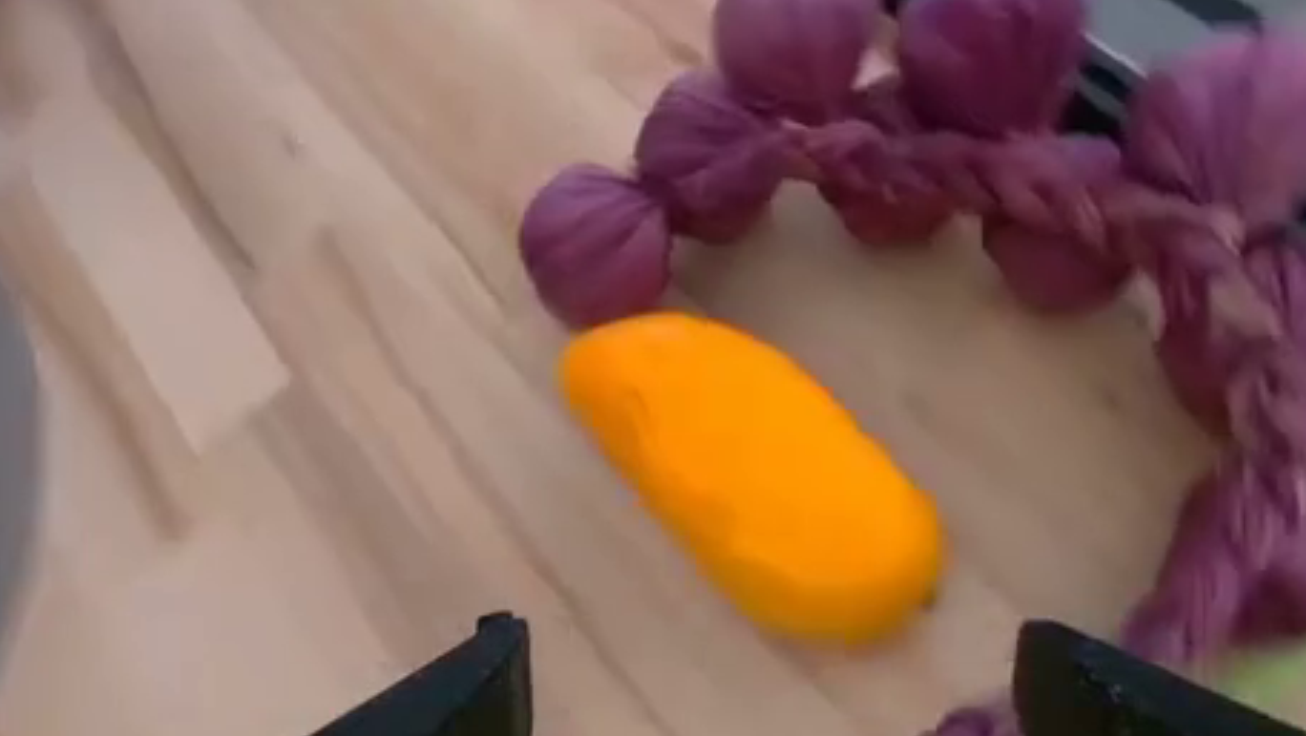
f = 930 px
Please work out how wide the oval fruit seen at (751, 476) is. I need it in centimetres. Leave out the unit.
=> 5
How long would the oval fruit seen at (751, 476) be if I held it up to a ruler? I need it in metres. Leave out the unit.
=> 0.11
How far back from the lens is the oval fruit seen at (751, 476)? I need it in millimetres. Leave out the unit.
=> 226
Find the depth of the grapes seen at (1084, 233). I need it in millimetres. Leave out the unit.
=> 237
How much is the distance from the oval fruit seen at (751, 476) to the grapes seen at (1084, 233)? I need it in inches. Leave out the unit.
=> 4
